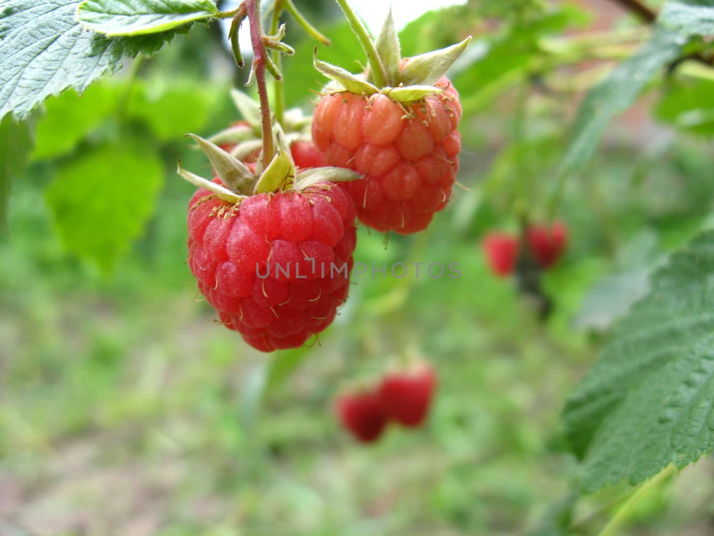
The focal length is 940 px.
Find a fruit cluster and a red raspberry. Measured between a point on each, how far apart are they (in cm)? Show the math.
Fruit cluster: pixel (319, 190), depth ≈ 11.2 cm
Red raspberry: pixel (276, 257), depth ≈ 10.9 cm
Difference in the image plane ≈ 0.9 cm
Depth difference = 11.2 − 10.9 = 0.3 cm
Distance = √(difference in the image plane² + depth difference²) = √(0.9² + 0.3²) = 0.9 cm
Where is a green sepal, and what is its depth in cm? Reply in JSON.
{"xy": [390, 48], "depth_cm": 11.4}
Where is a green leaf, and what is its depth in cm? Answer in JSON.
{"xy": [617, 94], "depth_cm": 14.7}
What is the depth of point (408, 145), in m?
0.112
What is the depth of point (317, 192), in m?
0.111
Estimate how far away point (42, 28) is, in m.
0.109
